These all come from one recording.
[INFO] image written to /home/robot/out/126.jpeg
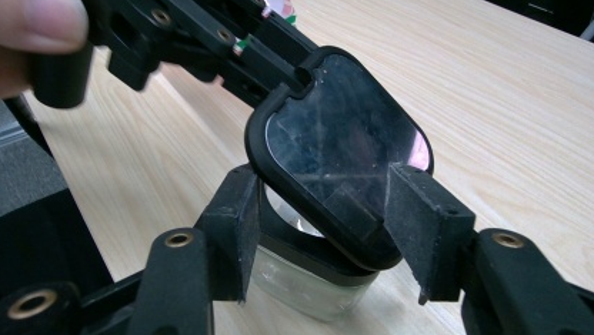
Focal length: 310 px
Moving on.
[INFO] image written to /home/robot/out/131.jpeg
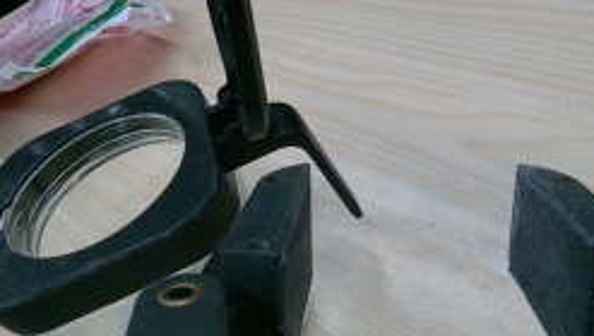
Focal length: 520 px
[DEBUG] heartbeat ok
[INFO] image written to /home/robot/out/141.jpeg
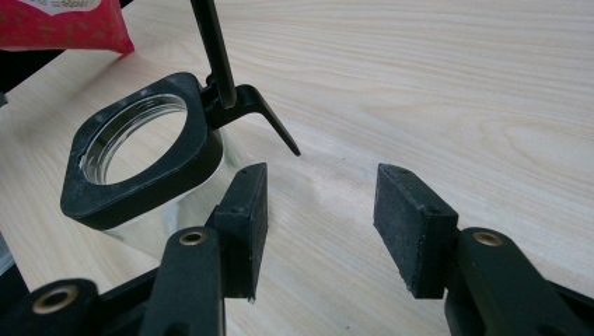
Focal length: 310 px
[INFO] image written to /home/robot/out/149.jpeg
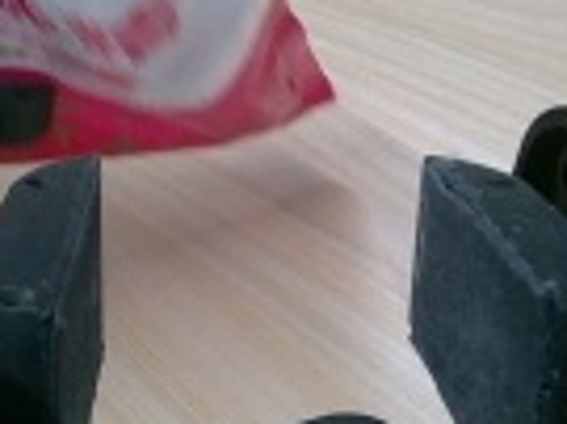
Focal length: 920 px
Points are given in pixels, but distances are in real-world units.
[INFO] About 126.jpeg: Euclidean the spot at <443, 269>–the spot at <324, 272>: 6.9 cm
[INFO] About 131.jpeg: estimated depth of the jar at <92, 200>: 29.5 cm
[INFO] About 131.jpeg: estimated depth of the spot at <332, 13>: 35.0 cm
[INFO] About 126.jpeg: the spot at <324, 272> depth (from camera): 13.5 cm
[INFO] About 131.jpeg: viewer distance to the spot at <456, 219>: 20.5 cm
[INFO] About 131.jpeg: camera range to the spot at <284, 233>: 7.8 cm
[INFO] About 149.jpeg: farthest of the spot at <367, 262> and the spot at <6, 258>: the spot at <367, 262>
